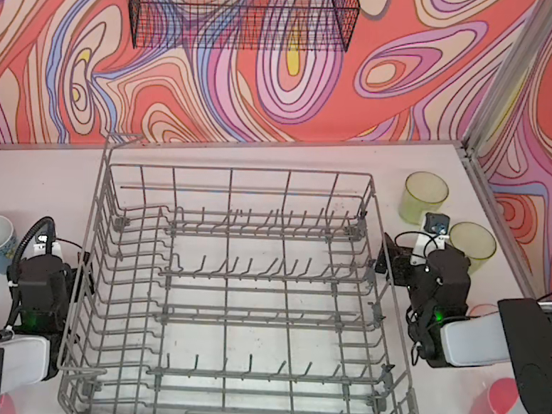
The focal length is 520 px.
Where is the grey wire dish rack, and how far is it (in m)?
(203, 301), 0.955 m
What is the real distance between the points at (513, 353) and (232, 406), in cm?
45.4
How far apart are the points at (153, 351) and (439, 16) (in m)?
0.857
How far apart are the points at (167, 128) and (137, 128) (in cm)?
7.2
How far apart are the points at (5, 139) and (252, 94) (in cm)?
60.3
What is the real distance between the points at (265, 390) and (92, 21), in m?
0.770
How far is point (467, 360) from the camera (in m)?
0.672
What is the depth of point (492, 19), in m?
1.049
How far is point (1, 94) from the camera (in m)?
1.161
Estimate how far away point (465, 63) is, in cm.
113.5
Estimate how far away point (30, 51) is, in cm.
108.7
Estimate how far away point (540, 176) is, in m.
1.039
